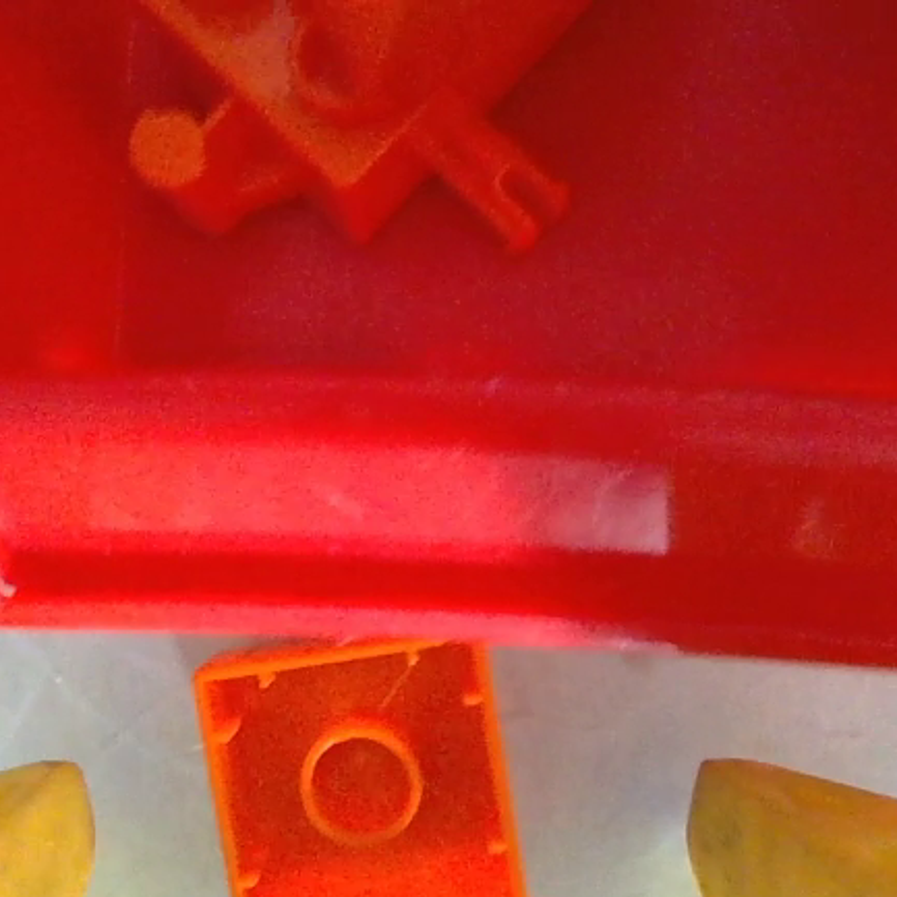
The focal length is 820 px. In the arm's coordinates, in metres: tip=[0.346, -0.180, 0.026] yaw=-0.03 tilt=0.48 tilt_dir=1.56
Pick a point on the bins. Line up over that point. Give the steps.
Bins: at (353, 498)
Spot straight below the gripper: (388, 807)
Gap right in the picture ≈ -0.002 m
Gap up in the picture ≈ 0.035 m
Picture right, in the arm's axes = (cos(yaw), sin(yaw)) = (cos(-0.03), sin(-0.03)) = (1.000, -0.030)
Picture up, in the arm's axes = (-sin(yaw), cos(yaw)) = (0.030, 1.000)
Move = gap right · picture right + gap up · picture up = -0.002 · (1.000, -0.030) + 0.035 · (0.030, 1.000) = (-0.001, 0.035) m
Goal = tip + move = (0.346, -0.180) + (-0.001, 0.035) = (0.345, -0.145) m
Length of the move = √((-0.001)² + 0.035²) = 0.035 m
Already lined up (within 0.02 m)? 0.035 ≥ 0.02, so no
